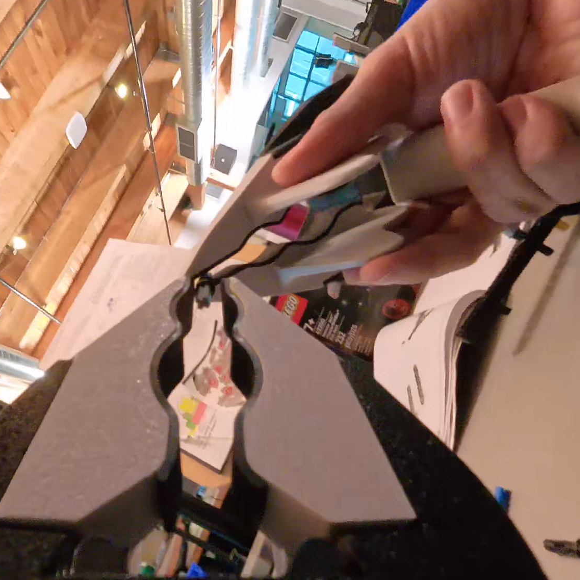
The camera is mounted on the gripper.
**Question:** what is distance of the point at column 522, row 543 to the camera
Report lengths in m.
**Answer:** 0.066

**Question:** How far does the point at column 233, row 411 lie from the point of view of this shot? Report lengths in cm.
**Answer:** 51.8

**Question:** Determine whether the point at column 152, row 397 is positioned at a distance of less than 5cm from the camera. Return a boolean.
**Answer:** False

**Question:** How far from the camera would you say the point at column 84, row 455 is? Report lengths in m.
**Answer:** 0.066

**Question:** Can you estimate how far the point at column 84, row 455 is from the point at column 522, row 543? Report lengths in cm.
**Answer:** 7.0

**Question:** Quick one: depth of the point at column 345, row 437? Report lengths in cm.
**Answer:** 7.9

